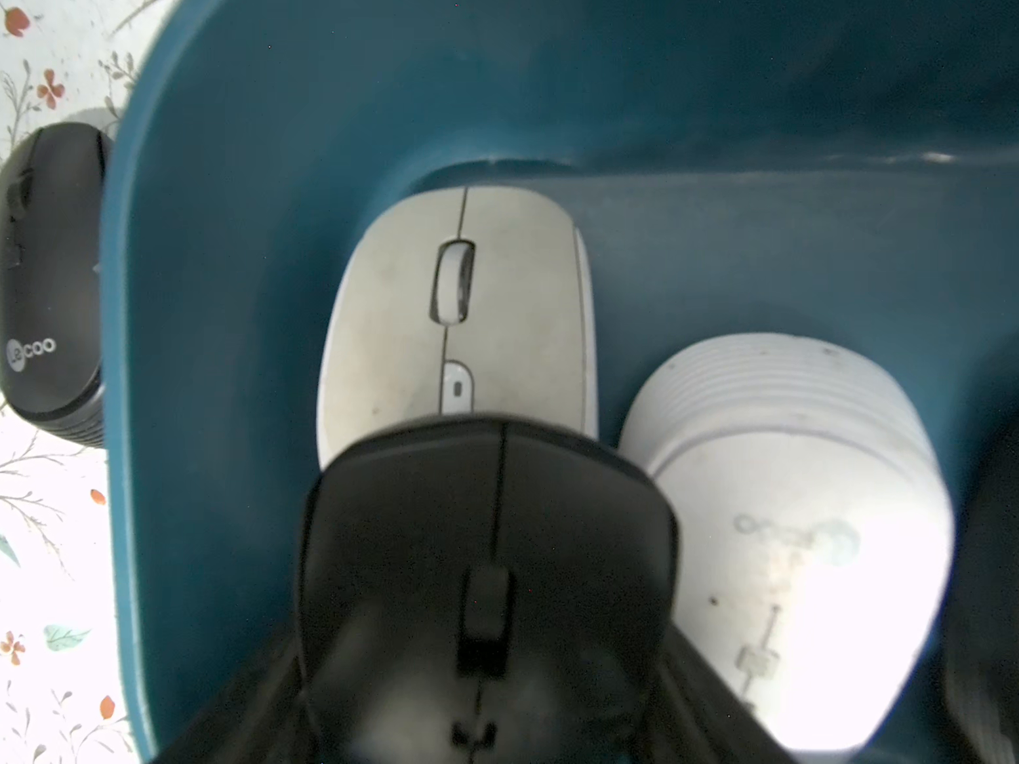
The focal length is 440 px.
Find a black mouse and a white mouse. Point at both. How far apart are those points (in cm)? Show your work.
Black mouse: pixel (45, 202), depth ≈ 13.2 cm
White mouse: pixel (460, 328), depth ≈ 8.8 cm
Gap in the image plane ≈ 13.3 cm
Depth gap = 13.2 − 8.8 = 4.4 cm
Total distance = √(gap in the image plane² + depth gap²) = √(13.3² + 4.4²) = 14.0 cm
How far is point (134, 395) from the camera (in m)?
0.069
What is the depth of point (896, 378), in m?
0.099
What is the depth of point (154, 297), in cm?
6.9
